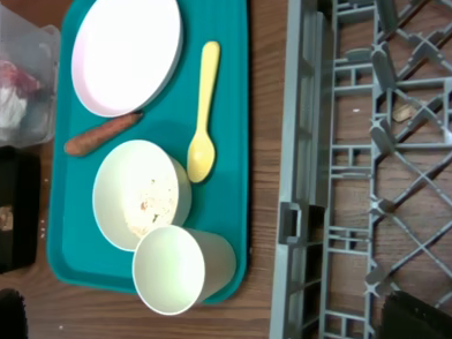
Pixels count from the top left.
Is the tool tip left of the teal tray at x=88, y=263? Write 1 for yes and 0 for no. 0
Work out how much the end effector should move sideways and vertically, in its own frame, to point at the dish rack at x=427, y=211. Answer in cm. Shift 17.8 cm to the right and 7.9 cm down.
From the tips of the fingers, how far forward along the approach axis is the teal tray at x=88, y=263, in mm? 325 mm in the pointing direction.
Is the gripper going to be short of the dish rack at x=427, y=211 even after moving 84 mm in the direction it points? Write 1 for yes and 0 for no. 1
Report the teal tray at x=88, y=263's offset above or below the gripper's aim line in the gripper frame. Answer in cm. It's 24.1 cm down in the gripper's frame.
